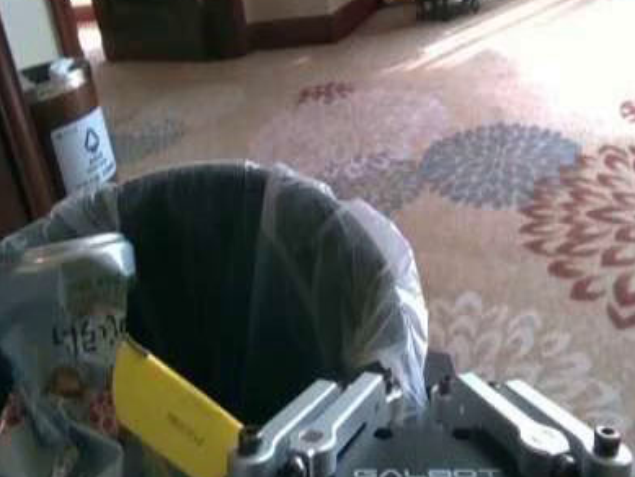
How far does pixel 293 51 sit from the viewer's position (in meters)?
2.275

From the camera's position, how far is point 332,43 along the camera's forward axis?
2.303 metres

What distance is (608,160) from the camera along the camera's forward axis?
41.21 inches

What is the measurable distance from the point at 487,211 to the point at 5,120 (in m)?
0.860

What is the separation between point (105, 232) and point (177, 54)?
2.391 metres

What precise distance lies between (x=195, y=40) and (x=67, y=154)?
1.327m

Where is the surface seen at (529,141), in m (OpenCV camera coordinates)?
(0.499, -0.171, 1.192)

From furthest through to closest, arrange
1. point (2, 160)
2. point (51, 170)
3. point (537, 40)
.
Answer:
point (537, 40), point (51, 170), point (2, 160)

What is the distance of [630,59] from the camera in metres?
1.477

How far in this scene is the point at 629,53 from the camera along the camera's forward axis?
153.2cm

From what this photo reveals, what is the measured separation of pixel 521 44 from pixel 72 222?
1821 mm

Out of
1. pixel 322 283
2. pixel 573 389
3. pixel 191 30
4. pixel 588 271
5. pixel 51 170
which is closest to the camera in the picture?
pixel 322 283

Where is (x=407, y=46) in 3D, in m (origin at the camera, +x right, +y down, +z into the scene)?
(0.353, -0.565, 2.030)

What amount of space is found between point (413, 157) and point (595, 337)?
0.620 metres

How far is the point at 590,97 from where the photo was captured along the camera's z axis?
51.88 inches

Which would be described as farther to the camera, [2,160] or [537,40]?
[537,40]

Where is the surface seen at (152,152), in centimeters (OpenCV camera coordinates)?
(-46.8, -18.8, 158.6)

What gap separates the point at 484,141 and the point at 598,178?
11.79 inches

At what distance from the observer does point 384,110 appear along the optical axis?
1530 millimetres

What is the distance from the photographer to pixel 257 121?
165.7 centimetres

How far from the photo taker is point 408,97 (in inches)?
62.00

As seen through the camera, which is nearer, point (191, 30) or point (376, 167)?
point (376, 167)
